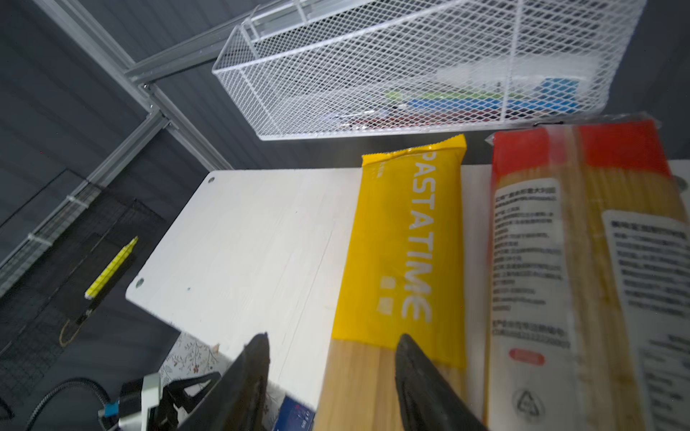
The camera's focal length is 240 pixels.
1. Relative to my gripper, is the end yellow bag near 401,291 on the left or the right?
right
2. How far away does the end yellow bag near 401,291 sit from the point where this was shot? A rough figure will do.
~6 in
